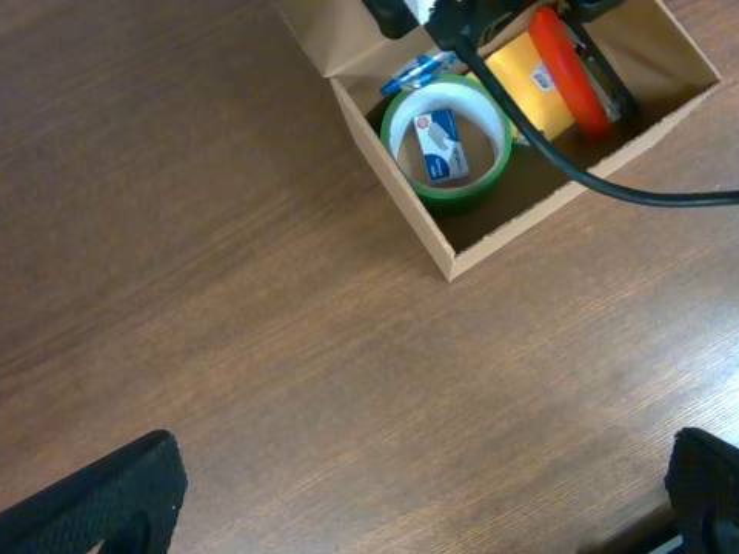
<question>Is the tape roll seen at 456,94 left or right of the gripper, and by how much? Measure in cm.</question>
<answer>Right: 1.7 cm.</answer>
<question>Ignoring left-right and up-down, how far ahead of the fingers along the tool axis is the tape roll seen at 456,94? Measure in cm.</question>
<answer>Approx. 30.8 cm.</answer>
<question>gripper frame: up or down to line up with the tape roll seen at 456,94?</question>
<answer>Up.</answer>
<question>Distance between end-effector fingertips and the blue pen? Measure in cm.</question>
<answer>Approx. 29.8 cm.</answer>
